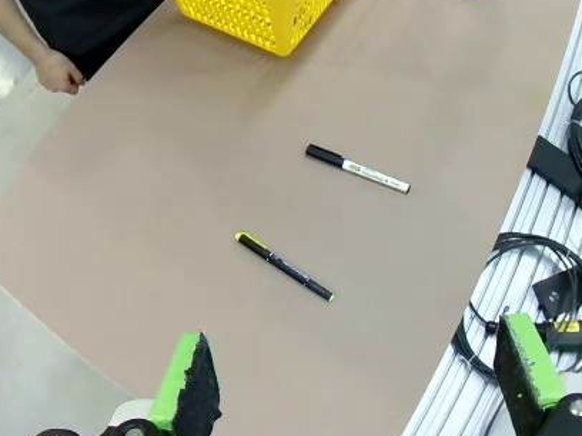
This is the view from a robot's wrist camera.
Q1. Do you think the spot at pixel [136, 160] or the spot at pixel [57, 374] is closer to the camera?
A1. the spot at pixel [136, 160]

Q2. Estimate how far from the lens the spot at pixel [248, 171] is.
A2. 64.1 centimetres

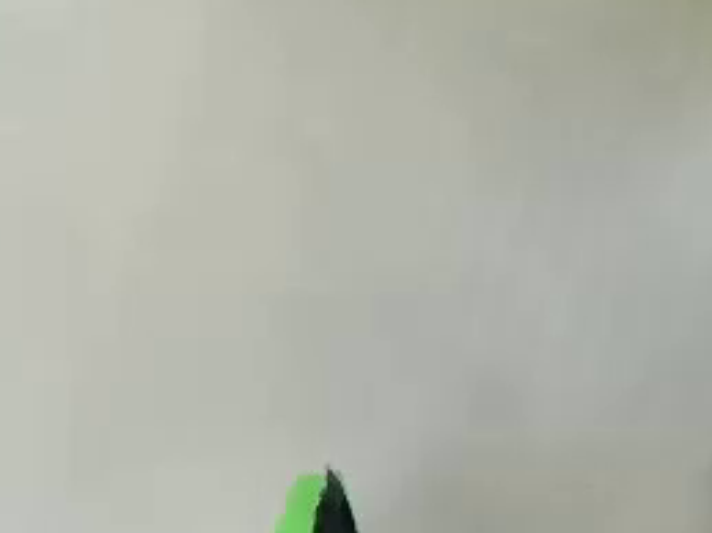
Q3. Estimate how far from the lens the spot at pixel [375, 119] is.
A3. 26.8 centimetres

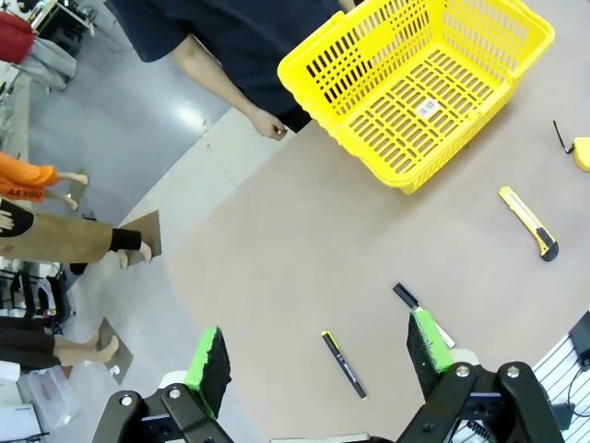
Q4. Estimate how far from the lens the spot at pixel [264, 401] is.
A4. 55.2 centimetres

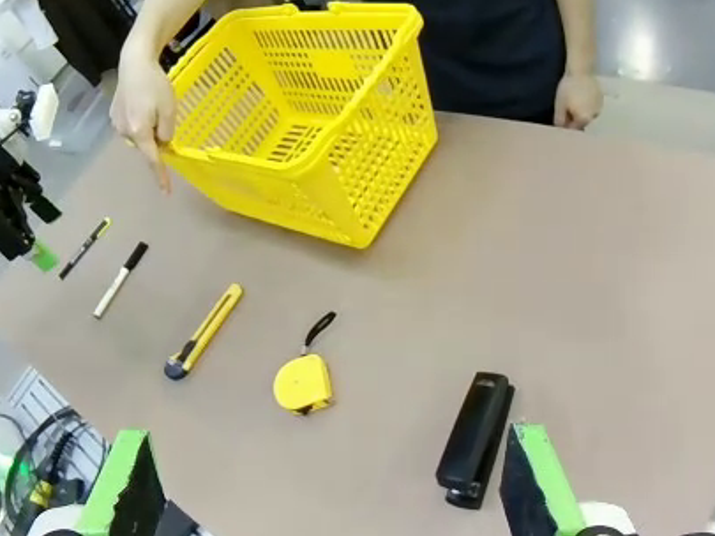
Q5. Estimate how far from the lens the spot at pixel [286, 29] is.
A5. 81.1 centimetres

